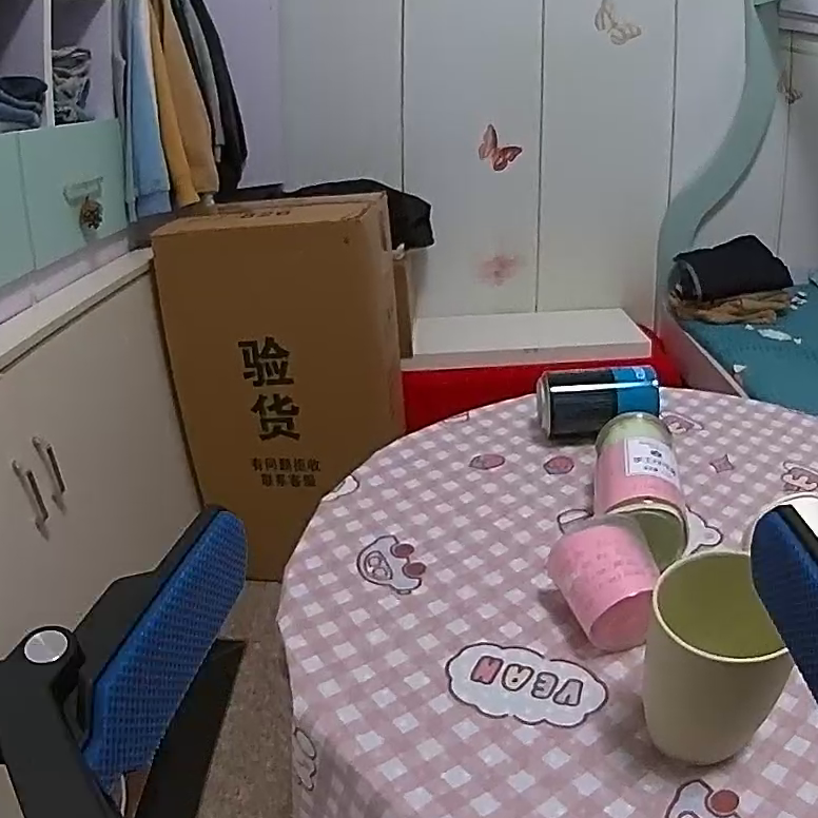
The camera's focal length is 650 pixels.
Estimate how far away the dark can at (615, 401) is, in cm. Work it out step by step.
True size ≈ 11.8 cm
Edge pixels: (536, 407), (660, 398)
Size in pixels = √((660 - 536)² + (407 - 398)²) = 124 px
Depth = focal length × true size / size in pixels = 650 × 11.8 / 124 = 61.9 cm
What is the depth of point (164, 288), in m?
1.138
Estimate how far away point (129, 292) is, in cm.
105.7
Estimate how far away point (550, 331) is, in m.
1.799
